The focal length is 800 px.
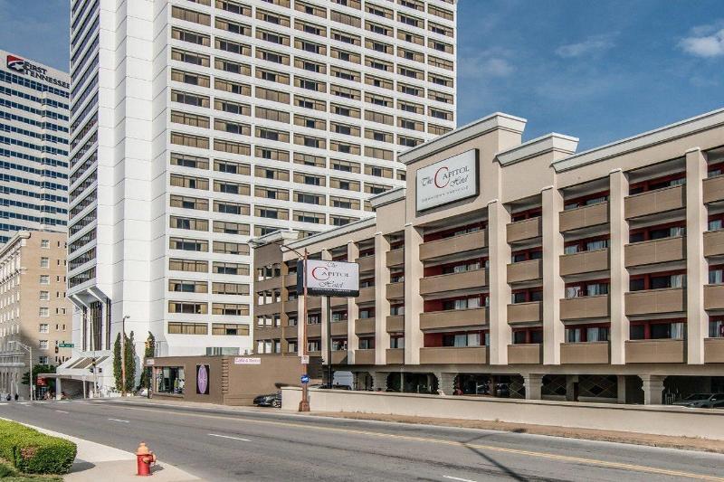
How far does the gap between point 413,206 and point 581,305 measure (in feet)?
61.9

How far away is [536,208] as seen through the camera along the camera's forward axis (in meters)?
54.9

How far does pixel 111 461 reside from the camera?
73.4ft

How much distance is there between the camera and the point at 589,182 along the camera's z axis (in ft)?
160

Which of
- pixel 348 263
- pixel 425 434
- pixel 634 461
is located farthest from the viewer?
pixel 348 263

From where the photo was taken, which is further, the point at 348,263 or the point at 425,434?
the point at 348,263

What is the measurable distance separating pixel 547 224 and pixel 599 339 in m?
7.88

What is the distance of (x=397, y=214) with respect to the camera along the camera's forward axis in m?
66.5

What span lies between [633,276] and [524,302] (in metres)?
8.66

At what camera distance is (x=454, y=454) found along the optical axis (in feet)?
78.1

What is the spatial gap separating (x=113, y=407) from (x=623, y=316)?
130 feet

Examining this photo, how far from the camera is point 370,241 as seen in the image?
238 ft

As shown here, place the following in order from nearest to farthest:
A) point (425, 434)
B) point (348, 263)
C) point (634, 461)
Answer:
point (634, 461) < point (425, 434) < point (348, 263)

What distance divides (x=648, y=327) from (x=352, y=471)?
104 ft

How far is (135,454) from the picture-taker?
2427 centimetres

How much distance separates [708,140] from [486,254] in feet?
65.5

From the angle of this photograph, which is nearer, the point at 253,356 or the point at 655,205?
the point at 655,205

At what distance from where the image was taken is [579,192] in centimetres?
5116

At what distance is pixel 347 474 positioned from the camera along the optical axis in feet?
65.2

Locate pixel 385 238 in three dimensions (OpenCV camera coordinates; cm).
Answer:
(198, -23, 6844)

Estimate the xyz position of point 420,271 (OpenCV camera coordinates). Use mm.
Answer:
(4683, 2469, 64000)

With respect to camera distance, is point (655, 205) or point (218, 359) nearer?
point (655, 205)

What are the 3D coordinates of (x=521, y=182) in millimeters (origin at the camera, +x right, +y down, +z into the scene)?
(10675, -3931, 53312)
